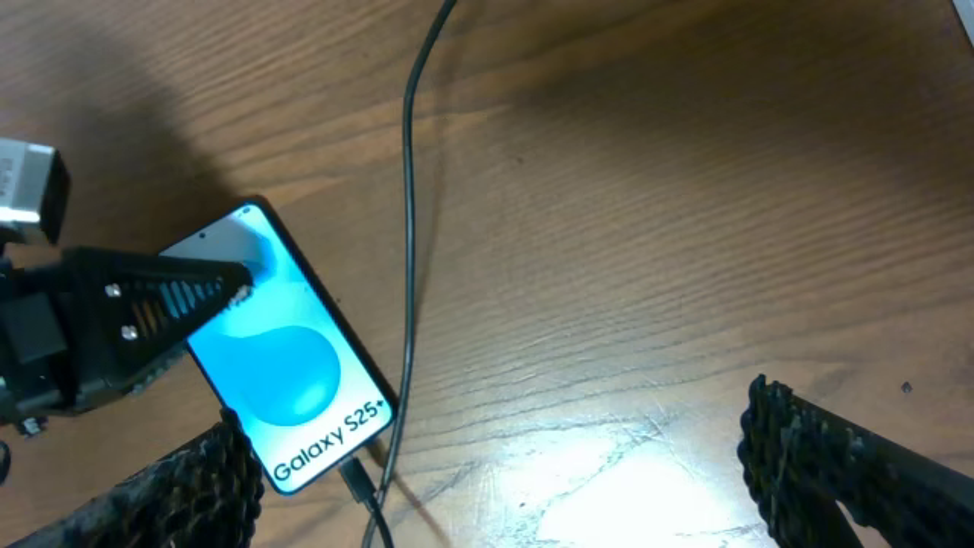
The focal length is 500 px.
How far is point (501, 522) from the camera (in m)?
0.272
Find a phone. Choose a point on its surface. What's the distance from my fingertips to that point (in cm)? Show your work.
Where the fingertips would meet: pixel (481, 453), depth ≈ 9.5 cm
Phone: pixel (285, 363), depth ≈ 28.7 cm
Forward = object depth - fingertip depth = 28.7 - 9.5 = 19.2 cm
Right of the fingertips ≈ -11.5 cm
Down from the fingertips ≈ 1.8 cm
Total distance = sqrt(forward^2 + right^2 + down^2) = sqrt(19.2^2 + (-11.5)^2 + 1.8^2) = 22.5 cm
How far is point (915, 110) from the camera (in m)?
0.224
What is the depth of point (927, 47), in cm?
22.3
